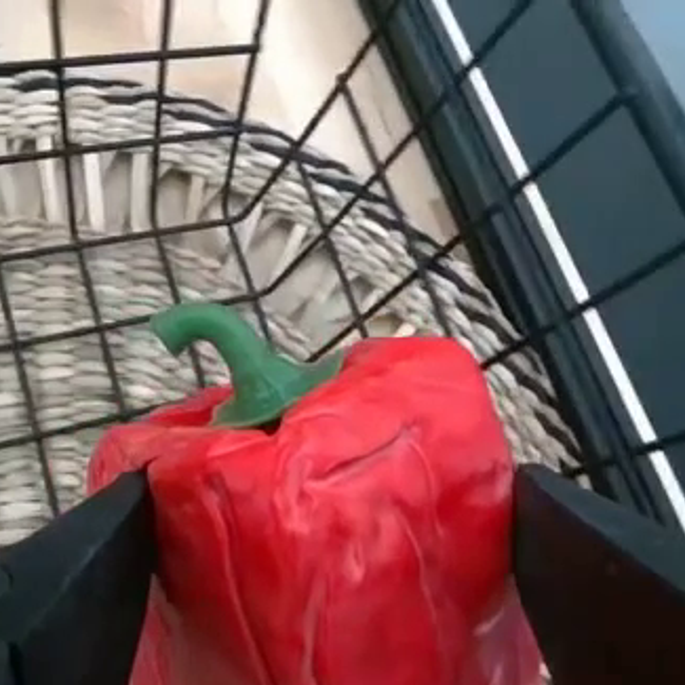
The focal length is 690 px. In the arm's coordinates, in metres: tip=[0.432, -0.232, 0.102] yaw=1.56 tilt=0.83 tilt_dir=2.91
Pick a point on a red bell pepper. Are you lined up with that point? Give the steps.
Red bell pepper: at (338, 643)
Where the gripper would land, going straight down: (322, 498)
Offset right in the picture ≈ -0.004 m
Offset up in the picture ≈ -0.023 m
Picture right, in the arm's axes = (cos(yaw), sin(yaw)) = (cos(1.56), sin(1.56)) = (0.011, 1.000)
Picture up, in the arm's axes = (-sin(yaw), cos(yaw)) = (-1.000, 0.011)
Move = offset right · picture right + offset up · picture up = -0.004 · (0.011, 1.000) + (-0.023) · (-1.000, 0.011) = (0.023, -0.004) m
Goal = tip + move = (0.432, -0.232) + (0.023, -0.004) = (0.455, -0.236) m
Length of the move = √(0.023² + (-0.004)²) = 0.023 m
Lined up (within 0.02 m)? 0.023 ≥ 0.02, so no
